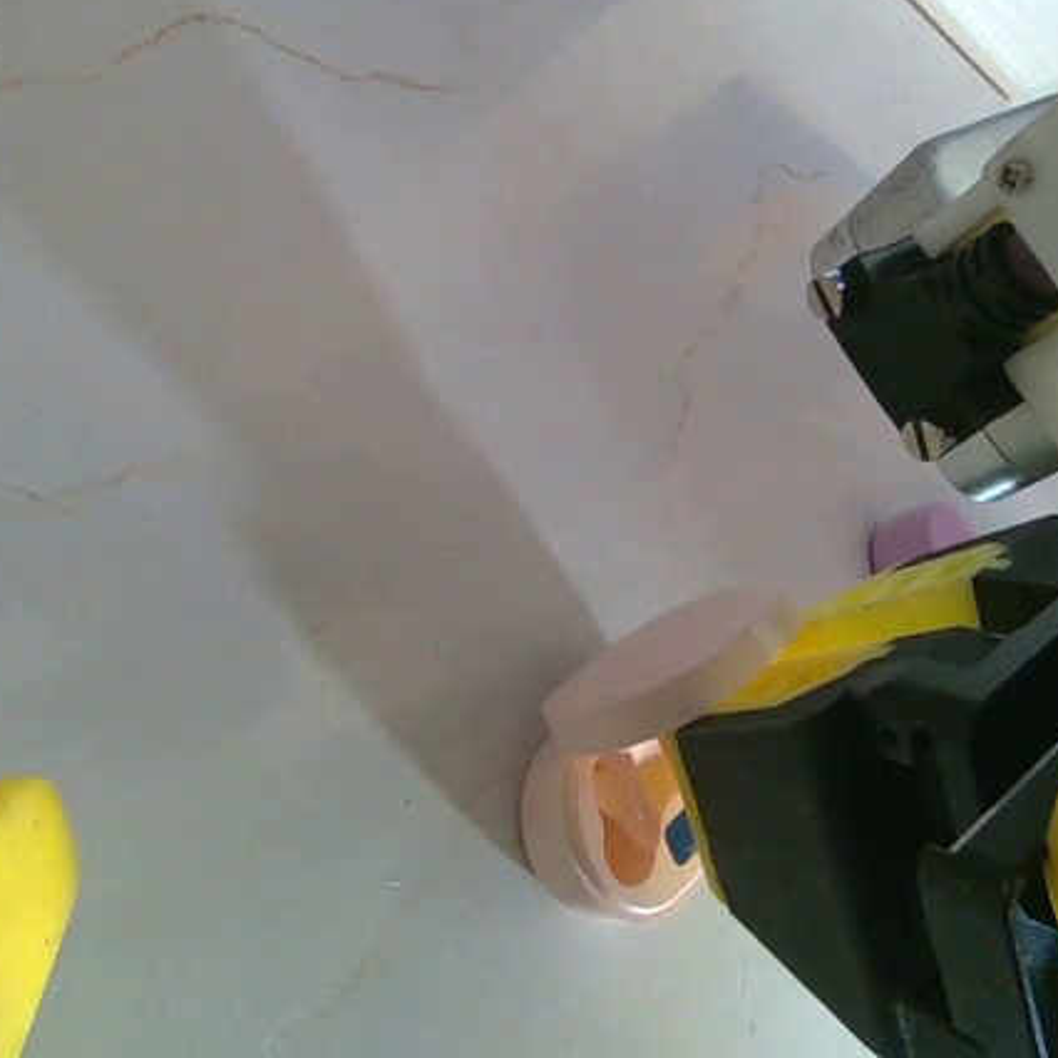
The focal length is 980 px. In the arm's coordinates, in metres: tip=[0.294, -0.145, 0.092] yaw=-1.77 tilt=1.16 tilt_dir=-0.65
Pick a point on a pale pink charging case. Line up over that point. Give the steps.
Pale pink charging case: at (602, 830)
Going straight down, the gripper lands at: (180, 892)
Gap right in the picture ≈ 0.071 m
Gap up in the picture ≈ 0.014 m
Picture right, in the arm's axes = (cos(yaw), sin(yaw)) = (cos(-1.77), sin(-1.77)) = (-0.198, -0.980)
Picture up, in the arm's axes = (-sin(yaw), cos(yaw)) = (0.980, -0.198)
Move = gap right × picture right + gap up × picture up = 0.071 × (-0.198, -0.980) + 0.014 × (0.980, -0.198) = (0.000, -0.072) m
New position = tip + move = (0.294, -0.145) + (0.000, -0.072) = (0.294, -0.217) m
Distance to move = √(0.000² + (-0.072)²) = 0.072 m
Already lined up (within 0.02 m)? 0.072 ≥ 0.02, so no
